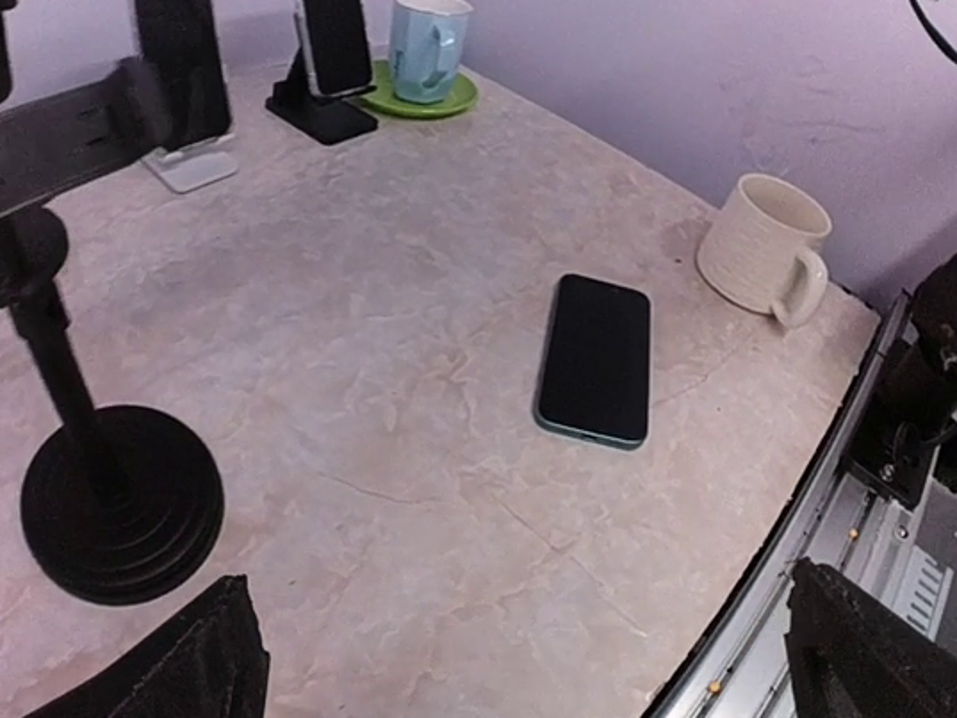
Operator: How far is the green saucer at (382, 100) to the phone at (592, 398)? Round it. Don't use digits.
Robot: forty-two centimetres
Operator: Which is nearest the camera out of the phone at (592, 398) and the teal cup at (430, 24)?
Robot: the phone
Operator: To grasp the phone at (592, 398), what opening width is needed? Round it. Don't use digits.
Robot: seven centimetres
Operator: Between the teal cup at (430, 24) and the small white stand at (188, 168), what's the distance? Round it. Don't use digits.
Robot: twenty-seven centimetres
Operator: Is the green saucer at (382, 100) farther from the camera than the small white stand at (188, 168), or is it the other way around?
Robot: the green saucer
